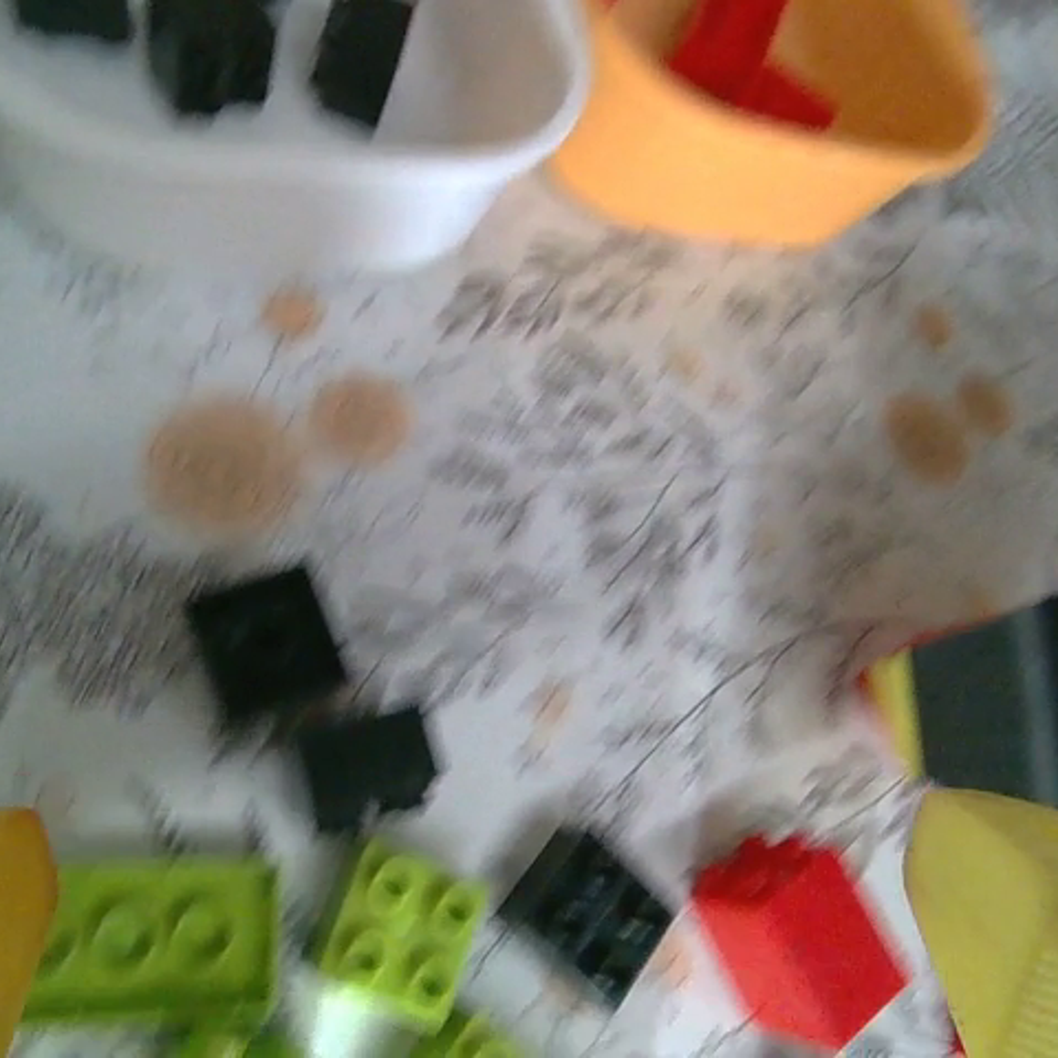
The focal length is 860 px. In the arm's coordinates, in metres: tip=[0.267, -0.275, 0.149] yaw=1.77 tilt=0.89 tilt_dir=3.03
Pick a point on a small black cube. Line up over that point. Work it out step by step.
Small black cube: pixel (270, 655)
Spot straight below the gripper: (287, 864)
Error right in the image ≈ -0.010 m
Error up in the image ≈ 0.045 m
Image right, in the arm's axes = (cos(yaw), sin(yaw)) = (cos(1.77), sin(1.77)) = (-0.198, 0.980)
Image up, in the arm's axes = (-sin(yaw), cos(yaw)) = (-0.980, -0.198)
Move = error right * image right + error up * image up = -0.010 * (-0.198, 0.980) + 0.045 * (-0.980, -0.198) = (-0.042, -0.019) m
Target = tip + move = (0.267, -0.275) + (-0.042, -0.019) = (0.225, -0.294) m
Length of the move = sqrt((-0.042)^2 + (-0.019)^2) = 0.046 m
Lined up before the move (within 0.02 m)? 0.046 >= 0.02, so no
